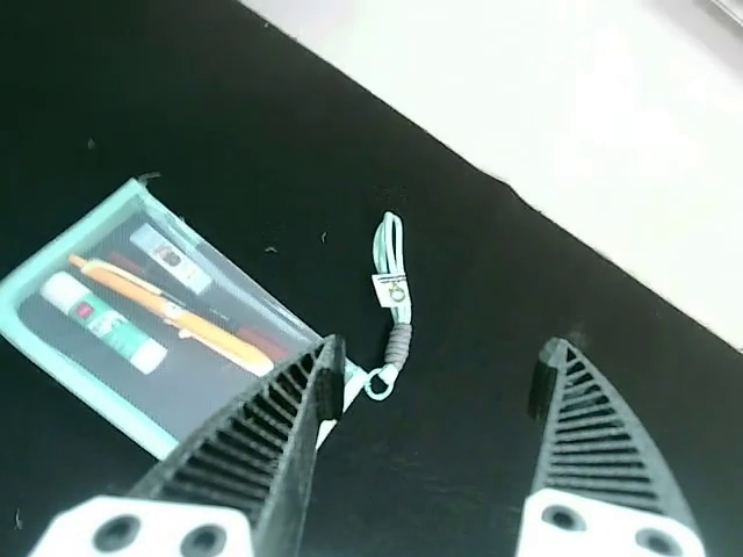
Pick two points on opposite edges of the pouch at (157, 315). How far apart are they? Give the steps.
Physical span ≈ 13.3 cm
Edges: (83, 401), (215, 250)
Apparent span = √((215 − 83)² + (401 − 250)²) = 201 px
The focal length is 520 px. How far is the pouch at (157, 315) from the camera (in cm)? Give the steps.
Distance = focal length × physical span / apparent span = 520 × 13.3 / 201 = 34.4 cm
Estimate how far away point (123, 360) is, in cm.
34.4
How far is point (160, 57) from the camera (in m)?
0.439
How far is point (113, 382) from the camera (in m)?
0.337
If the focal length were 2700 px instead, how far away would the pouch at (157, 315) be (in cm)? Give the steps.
Distance = focal length × physical span / apparent span = 2700 × 13.3 / 201 = 178.7 cm
